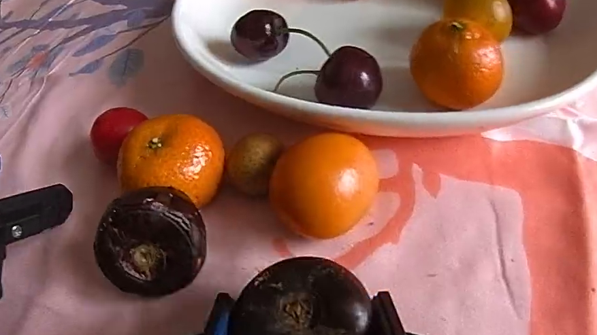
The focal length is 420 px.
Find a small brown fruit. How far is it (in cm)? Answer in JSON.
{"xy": [253, 162], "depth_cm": 15.6}
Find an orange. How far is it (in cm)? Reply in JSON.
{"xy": [325, 184], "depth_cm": 13.8}
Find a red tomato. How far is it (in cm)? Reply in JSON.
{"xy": [112, 130], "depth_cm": 17.5}
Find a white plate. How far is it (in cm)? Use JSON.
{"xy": [572, 82], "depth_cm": 15.1}
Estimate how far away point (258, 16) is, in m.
0.19
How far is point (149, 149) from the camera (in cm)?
15.0
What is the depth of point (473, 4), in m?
0.18
